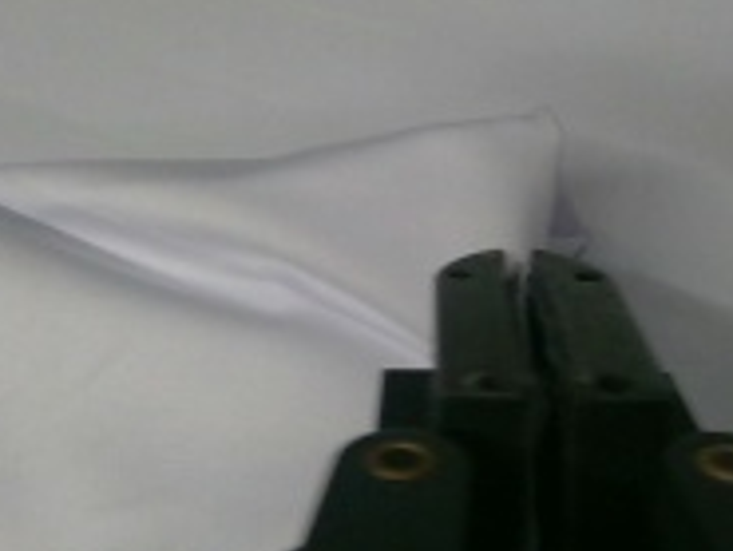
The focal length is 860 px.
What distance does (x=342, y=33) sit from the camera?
17.7 centimetres

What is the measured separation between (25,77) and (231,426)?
0.406 ft

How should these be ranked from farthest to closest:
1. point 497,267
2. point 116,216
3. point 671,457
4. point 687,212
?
point 116,216
point 687,212
point 497,267
point 671,457

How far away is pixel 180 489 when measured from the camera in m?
0.124

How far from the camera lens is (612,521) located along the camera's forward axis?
2.84 inches

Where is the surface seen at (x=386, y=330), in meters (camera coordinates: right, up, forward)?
(0.003, -0.008, 0.123)

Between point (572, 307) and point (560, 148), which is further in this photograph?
point (560, 148)

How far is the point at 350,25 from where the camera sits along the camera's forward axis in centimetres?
17.7

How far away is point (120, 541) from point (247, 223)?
53 mm

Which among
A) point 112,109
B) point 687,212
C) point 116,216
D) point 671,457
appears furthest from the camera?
point 112,109

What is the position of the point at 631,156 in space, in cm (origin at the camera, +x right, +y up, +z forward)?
(4.4, 2.0, 13.9)

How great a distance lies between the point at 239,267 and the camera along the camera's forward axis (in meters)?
0.142

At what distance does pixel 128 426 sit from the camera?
0.436 feet

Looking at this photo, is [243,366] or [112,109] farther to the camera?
[112,109]

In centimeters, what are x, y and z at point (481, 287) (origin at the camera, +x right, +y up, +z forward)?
(1.3, -0.1, 9.5)

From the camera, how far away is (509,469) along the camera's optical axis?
7.4cm

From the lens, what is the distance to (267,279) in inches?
5.43

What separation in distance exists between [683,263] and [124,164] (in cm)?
10.9

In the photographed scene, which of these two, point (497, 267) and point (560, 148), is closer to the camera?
point (497, 267)

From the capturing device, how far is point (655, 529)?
0.068 meters

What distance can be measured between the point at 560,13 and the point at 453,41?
2.1cm

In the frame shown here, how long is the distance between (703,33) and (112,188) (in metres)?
0.111
